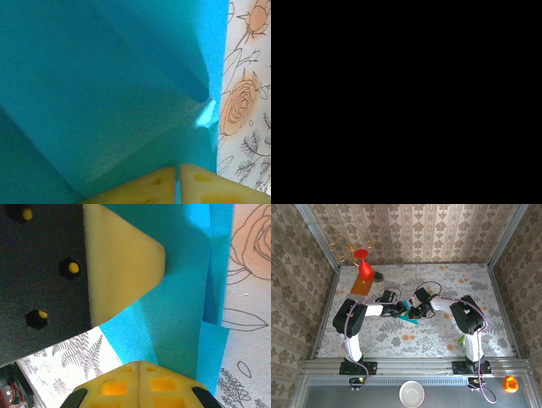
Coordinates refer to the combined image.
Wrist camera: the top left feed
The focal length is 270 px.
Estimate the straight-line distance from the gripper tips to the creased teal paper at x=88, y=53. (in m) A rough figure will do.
0.06 metres
